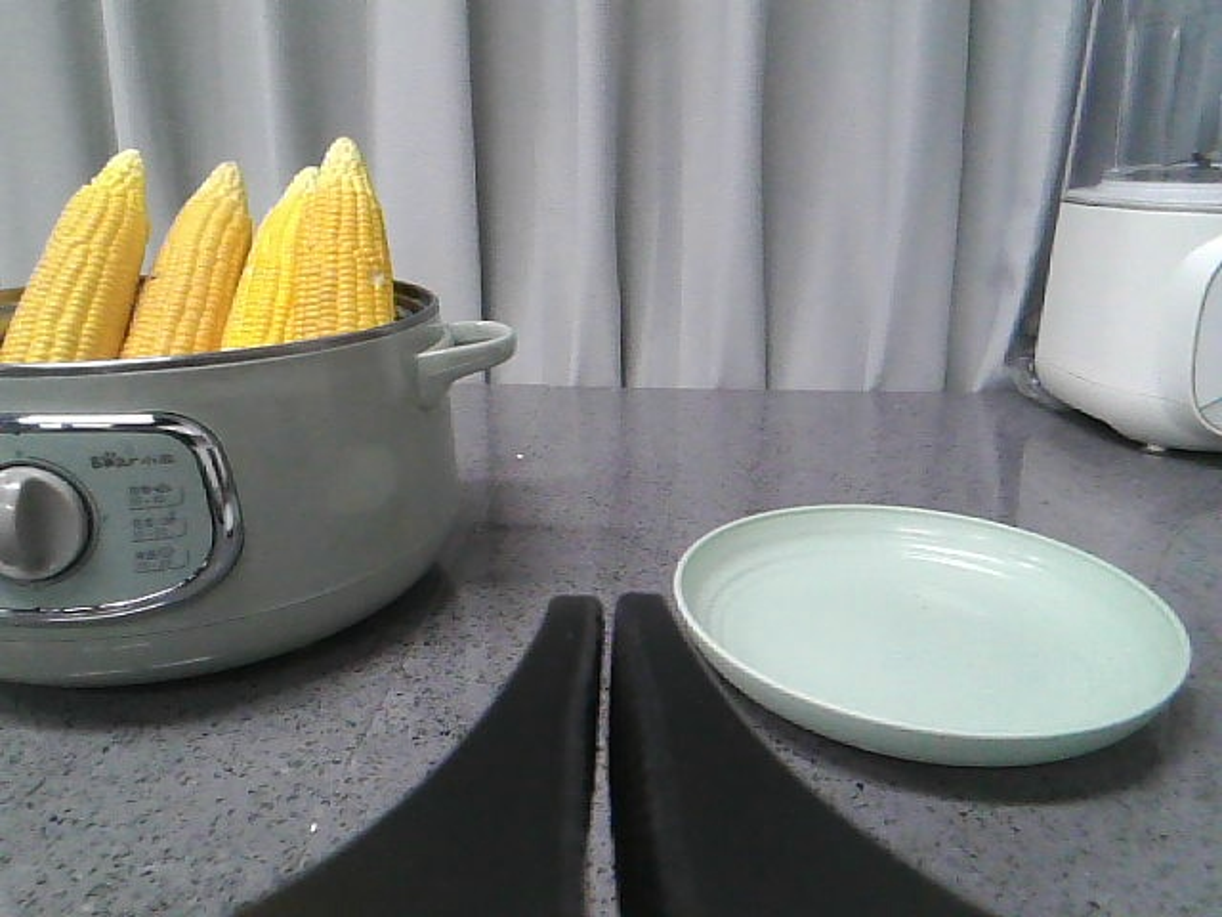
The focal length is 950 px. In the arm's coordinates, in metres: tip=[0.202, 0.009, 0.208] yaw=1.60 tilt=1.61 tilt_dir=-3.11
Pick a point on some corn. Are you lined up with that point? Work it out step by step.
Corn: pixel (73, 310)
Where the gripper would land if it went straight down: below the image
Offset right in the image ~ -0.249 m
Offset up in the image ~ 0.343 m
Image right, in the arm's axes = (cos(yaw), sin(yaw)) = (cos(1.60), sin(1.60)) = (-0.029, 1.000)
Image up, in the arm's axes = (-sin(yaw), cos(yaw)) = (-1.000, -0.029)
Move = offset right * image right + offset up * image up = -0.249 * (-0.029, 1.000) + 0.343 * (-1.000, -0.029) = (-0.336, -0.259) m
Target = tip + move = (0.202, 0.009) + (-0.336, -0.259) = (-0.134, -0.250) m
Length of the move = sqrt((-0.336)**2 + (-0.259)**2) = 0.424 m
Lined up (within 0.02 m)? 0.424 >= 0.02, so no
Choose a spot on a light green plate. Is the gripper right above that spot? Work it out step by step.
Light green plate: pixel (923, 635)
Where the gripper would land if it went straight down: below the image
Offset right in the image ~ 0.135 m
Offset up in the image ~ 0.250 m
Image right, in the arm's axes = (cos(yaw), sin(yaw)) = (cos(1.60), sin(1.60)) = (-0.029, 1.000)
Image up, in the arm's axes = (-sin(yaw), cos(yaw)) = (-1.000, -0.029)
Move = offset right * image right + offset up * image up = 0.135 * (-0.029, 1.000) + 0.250 * (-1.000, -0.029) = (-0.254, 0.128) m
Target = tip + move = (0.202, 0.009) + (-0.254, 0.128) = (-0.052, 0.137) m
Length of the move = sqrt((-0.254)**2 + 0.128**2) = 0.284 m
Lined up (within 0.02 m)? 0.284 >= 0.02, so no
